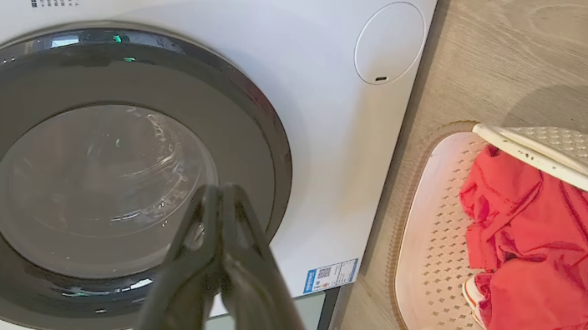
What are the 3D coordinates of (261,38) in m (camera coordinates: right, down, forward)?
(-0.039, -0.153, 0.490)

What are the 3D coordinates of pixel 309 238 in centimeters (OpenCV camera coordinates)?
(2.2, 12.5, 73.4)

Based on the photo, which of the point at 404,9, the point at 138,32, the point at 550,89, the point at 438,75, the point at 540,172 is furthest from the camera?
the point at 438,75

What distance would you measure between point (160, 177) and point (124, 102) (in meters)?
0.154

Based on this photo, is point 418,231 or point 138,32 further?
point 418,231

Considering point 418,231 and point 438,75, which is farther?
point 438,75

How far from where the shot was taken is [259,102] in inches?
19.39

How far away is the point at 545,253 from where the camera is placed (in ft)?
1.473

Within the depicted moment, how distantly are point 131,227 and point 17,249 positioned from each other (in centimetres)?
15.8

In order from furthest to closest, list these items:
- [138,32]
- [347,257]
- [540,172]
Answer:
1. [347,257]
2. [540,172]
3. [138,32]

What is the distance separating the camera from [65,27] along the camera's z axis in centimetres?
37.3

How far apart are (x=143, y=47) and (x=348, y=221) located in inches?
18.91

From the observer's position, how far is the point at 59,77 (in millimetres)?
387

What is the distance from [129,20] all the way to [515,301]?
50.5cm

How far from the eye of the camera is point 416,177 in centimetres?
49.2

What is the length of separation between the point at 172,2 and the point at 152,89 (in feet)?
0.323

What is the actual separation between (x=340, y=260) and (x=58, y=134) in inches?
21.38

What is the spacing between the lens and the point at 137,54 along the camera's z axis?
15.79 inches

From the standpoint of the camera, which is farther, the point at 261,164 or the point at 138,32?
the point at 261,164

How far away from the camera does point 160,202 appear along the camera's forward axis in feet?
1.942

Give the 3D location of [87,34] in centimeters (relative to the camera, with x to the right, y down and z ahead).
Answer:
(-20.2, -12.8, 36.9)

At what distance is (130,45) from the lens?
391 millimetres

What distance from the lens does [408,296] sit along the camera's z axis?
21.96 inches
